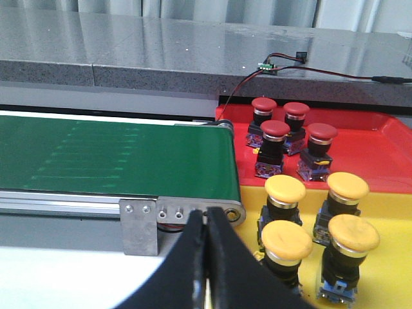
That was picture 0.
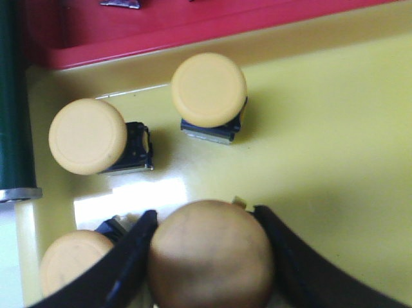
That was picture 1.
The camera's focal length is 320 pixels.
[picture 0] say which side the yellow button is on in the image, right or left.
right
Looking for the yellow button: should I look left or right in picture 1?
left
